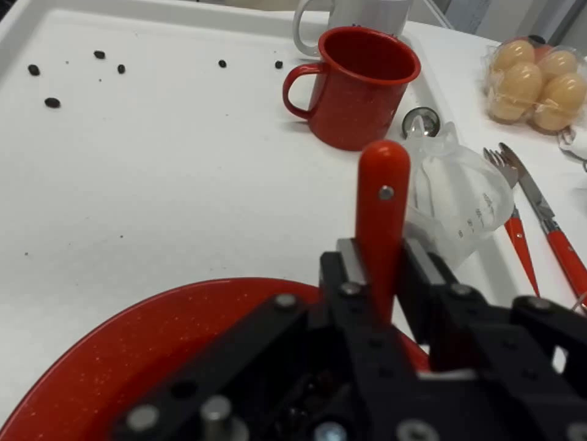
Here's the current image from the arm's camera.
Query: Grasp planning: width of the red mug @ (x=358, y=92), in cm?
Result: 8.2 cm
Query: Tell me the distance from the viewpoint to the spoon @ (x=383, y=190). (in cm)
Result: 15.1 cm
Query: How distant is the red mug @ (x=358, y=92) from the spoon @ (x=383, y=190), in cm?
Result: 23.6 cm
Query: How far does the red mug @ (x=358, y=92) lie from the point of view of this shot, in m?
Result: 0.367 m
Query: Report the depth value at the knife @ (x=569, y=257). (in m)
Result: 0.365 m
